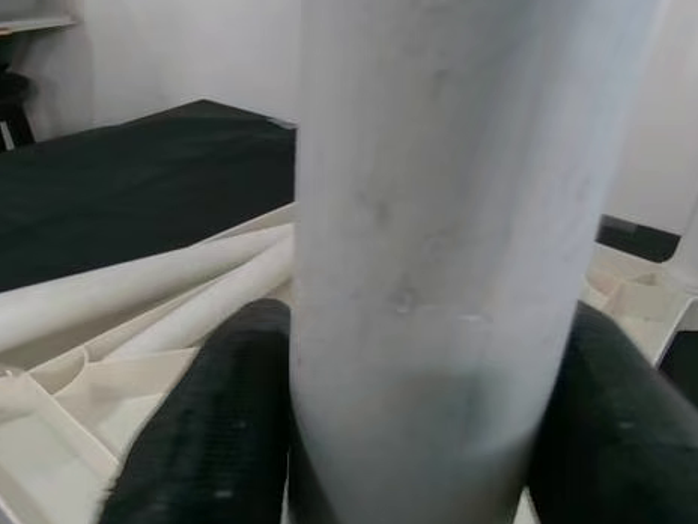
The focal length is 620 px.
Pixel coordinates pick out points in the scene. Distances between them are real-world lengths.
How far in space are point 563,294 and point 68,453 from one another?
32.8cm

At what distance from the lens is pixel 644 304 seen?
0.51 m

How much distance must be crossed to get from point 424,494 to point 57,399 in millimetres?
327

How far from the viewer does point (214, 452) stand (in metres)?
0.06

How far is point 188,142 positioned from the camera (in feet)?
2.69

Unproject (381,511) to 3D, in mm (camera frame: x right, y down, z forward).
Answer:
(4, 27, 68)

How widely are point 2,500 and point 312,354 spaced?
29.4 cm

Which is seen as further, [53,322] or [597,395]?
[53,322]

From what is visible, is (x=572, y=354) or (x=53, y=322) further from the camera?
(x=53, y=322)

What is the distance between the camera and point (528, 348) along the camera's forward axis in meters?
0.06

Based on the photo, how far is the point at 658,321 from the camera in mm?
475

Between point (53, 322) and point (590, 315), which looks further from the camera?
point (53, 322)

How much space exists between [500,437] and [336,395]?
1.8 centimetres

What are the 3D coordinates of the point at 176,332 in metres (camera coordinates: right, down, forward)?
(-0.108, 0.044, 0.390)

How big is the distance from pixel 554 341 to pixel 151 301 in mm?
383

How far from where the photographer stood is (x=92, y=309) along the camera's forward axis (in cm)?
38.1

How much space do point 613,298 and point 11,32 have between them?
97.0 centimetres

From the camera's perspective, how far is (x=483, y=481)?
6.7cm

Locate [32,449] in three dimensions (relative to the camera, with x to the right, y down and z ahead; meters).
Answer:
(-0.165, 0.098, 0.326)

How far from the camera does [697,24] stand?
60.3 centimetres

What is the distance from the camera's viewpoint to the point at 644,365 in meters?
0.07
